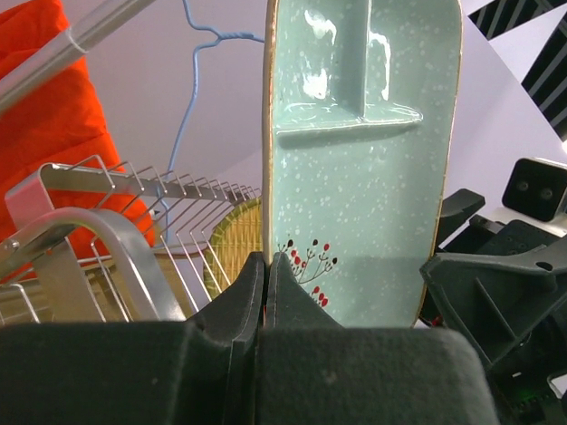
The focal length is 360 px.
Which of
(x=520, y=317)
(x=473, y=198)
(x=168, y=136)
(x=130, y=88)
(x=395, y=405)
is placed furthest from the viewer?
(x=168, y=136)

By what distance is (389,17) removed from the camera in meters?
0.175

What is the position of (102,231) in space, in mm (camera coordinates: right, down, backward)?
(-88, 9, -173)

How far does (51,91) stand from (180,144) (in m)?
0.445

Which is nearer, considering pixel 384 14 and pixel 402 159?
pixel 384 14

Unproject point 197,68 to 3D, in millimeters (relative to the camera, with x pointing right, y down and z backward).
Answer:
(-148, -246, -608)

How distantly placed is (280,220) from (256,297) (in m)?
0.069

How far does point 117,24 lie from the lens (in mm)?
296

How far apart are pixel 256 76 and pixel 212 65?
109 mm

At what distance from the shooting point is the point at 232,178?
0.991m

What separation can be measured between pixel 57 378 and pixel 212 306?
0.059m

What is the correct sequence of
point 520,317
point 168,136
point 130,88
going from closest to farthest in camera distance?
point 520,317 < point 130,88 < point 168,136

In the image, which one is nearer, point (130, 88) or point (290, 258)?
point (290, 258)

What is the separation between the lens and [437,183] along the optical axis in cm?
21.1

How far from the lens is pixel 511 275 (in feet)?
0.620

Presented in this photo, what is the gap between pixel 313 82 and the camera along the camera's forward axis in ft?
0.533

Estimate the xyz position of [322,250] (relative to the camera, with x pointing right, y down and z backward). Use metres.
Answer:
(0.021, 0.020, -0.189)

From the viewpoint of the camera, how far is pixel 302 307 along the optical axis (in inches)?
3.47

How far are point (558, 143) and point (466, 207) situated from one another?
674mm

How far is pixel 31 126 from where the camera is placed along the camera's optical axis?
35.1 centimetres

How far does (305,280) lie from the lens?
0.182 metres

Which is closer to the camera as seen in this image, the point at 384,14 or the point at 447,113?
the point at 384,14

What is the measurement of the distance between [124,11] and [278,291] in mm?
294
